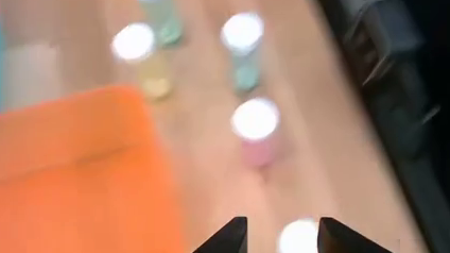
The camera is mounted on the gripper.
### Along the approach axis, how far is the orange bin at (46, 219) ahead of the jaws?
14.0cm more.

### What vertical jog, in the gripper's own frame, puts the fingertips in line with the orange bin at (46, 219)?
You'd move 6.4cm down.

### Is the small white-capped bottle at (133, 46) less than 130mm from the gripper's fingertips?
no

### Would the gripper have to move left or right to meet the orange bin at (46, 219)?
That's left.

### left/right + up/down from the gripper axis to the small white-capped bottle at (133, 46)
Shift 9.1cm left and 6.1cm up.

